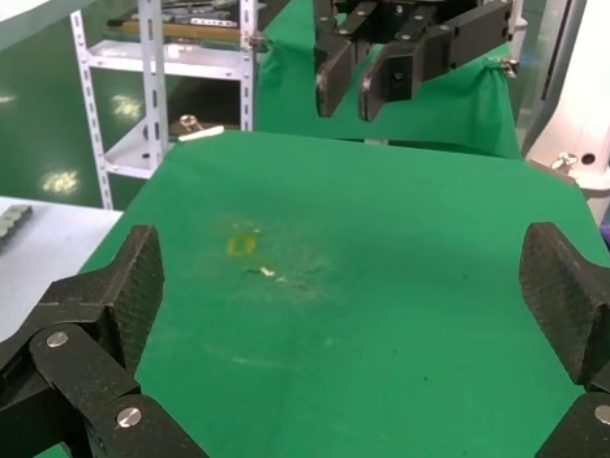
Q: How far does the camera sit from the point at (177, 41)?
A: The point at (177, 41) sits 157.2 centimeters from the camera.
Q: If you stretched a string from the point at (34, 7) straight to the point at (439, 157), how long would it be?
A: The 3D distance between the point at (34, 7) and the point at (439, 157) comes to 59.0 centimeters.
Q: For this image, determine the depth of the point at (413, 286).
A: The depth at the point at (413, 286) is 62.1 centimeters.
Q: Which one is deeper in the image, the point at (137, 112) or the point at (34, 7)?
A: As for the point at (34, 7) and the point at (137, 112), the farther away is the point at (137, 112).
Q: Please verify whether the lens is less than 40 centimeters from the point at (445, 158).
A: No.
